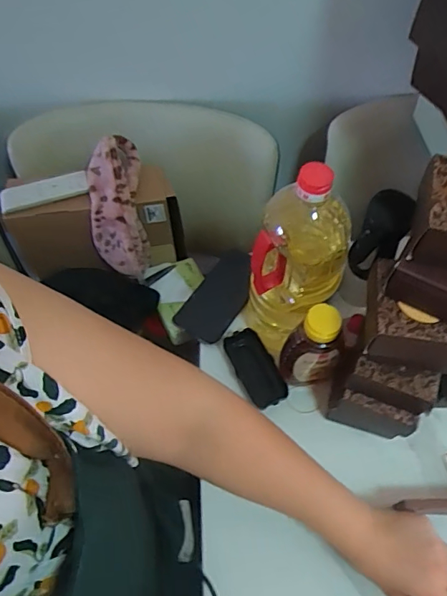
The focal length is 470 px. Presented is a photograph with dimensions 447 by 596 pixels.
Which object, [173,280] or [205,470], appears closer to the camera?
[205,470]

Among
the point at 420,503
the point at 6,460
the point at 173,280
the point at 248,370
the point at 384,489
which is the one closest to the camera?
the point at 6,460

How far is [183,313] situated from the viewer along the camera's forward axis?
2.240 ft

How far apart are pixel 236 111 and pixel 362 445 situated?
0.580 meters

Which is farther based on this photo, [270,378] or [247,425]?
[270,378]

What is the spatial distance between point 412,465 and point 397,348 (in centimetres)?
22.5

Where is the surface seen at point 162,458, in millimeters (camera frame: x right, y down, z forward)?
(-53, 139, 410)

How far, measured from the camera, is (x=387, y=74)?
785 millimetres

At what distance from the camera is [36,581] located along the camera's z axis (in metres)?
0.271

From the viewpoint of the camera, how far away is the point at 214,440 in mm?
399

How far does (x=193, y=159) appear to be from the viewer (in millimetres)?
834

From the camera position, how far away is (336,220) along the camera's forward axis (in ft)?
1.675

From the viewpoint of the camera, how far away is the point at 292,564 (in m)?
0.590

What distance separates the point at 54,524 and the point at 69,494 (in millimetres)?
17

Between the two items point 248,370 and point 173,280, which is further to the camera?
point 173,280

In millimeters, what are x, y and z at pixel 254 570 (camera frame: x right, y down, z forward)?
(39, 341, 590)

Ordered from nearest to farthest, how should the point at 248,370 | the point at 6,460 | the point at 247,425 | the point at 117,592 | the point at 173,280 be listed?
the point at 6,460, the point at 117,592, the point at 247,425, the point at 248,370, the point at 173,280

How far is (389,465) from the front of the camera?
590mm

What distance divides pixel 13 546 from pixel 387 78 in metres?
0.831

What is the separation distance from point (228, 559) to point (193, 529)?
0.065 m

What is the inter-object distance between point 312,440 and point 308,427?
0.057 ft

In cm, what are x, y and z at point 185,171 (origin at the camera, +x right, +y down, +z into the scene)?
(-7.0, -23.1, 86.1)

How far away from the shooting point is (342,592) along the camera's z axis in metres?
0.570
